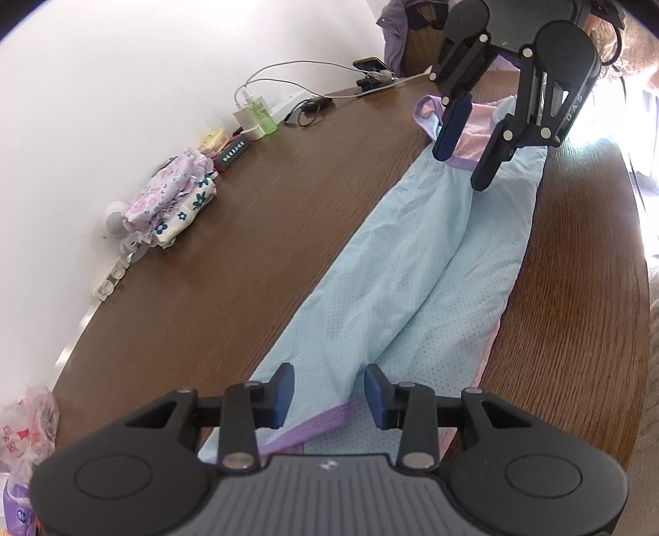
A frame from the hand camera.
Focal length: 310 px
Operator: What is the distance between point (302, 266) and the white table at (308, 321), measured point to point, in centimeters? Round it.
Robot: I can't find the white table in this picture.
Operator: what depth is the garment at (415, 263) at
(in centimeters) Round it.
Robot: I'd say 21 cm.
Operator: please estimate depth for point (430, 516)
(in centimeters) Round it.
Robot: Looks like 4 cm.
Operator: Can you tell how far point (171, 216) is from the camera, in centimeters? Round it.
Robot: 45 cm.
